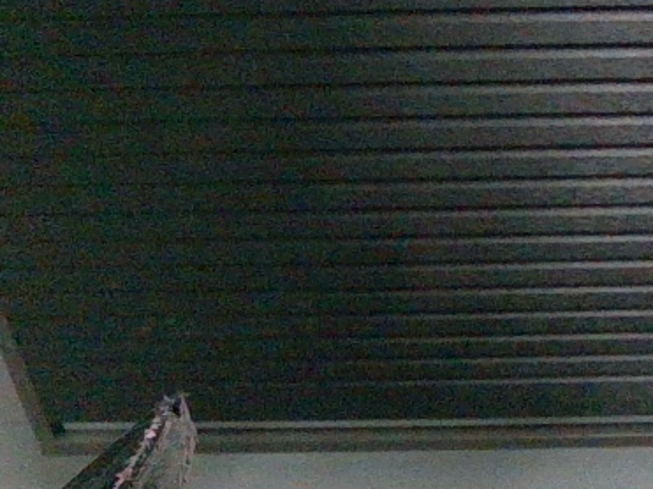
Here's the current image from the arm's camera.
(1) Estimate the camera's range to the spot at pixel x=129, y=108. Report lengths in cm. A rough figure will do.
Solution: 50 centimetres
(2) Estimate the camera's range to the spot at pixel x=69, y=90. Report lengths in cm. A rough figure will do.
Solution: 50 centimetres
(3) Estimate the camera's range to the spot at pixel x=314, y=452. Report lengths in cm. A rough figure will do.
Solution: 66 centimetres
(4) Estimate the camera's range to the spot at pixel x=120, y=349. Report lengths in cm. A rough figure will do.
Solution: 62 centimetres
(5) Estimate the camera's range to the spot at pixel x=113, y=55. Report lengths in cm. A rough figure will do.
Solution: 48 centimetres
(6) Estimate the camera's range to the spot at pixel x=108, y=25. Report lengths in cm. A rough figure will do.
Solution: 47 centimetres
